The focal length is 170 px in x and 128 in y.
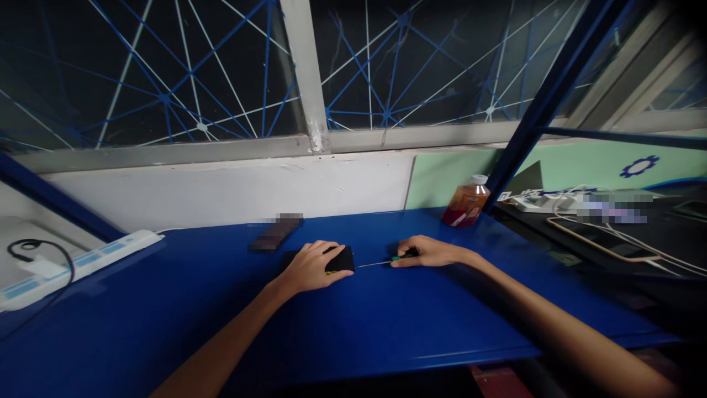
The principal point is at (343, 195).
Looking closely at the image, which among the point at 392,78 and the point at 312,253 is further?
the point at 392,78

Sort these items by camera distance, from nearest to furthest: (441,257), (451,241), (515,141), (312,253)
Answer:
(441,257) → (312,253) → (515,141) → (451,241)

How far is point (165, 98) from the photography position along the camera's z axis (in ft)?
1.240

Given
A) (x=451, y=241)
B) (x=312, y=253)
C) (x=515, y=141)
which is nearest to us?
(x=312, y=253)

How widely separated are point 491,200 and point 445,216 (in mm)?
205

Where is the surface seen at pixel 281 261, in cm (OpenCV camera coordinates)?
(-13.8, 19.3, 37.5)

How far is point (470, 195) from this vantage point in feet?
1.267

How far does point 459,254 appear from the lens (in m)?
0.281

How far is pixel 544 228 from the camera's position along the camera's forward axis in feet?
1.490

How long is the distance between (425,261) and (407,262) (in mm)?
33

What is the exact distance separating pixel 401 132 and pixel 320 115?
244 mm

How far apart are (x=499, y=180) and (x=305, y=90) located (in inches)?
23.07

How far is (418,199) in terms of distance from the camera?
0.543 meters

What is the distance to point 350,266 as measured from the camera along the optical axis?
1.150 ft

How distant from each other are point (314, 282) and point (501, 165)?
0.576 m

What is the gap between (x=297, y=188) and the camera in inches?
18.02

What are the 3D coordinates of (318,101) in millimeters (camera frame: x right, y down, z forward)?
(-59, -285, 395)

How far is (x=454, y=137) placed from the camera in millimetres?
512

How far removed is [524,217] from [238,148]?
856 millimetres

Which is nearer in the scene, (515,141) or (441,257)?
(441,257)

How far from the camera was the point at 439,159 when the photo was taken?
44.8cm

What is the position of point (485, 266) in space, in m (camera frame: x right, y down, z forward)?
(0.219, 0.146, 0.264)

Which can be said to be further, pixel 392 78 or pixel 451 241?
pixel 451 241
